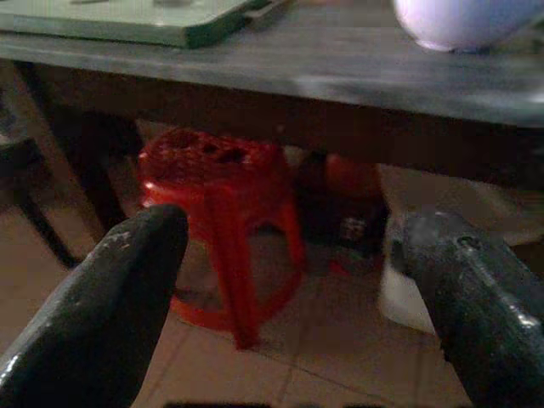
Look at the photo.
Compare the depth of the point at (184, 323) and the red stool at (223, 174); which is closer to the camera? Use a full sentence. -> Looking at the point at (184, 323) and the red stool at (223, 174), the camera sits closer to the red stool at (223, 174).
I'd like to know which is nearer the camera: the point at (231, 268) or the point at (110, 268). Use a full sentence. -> Measured from the camera, the closer of the point at (231, 268) and the point at (110, 268) is the point at (110, 268).
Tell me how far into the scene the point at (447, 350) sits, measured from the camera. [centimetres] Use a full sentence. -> The depth of the point at (447, 350) is 7.7 cm.
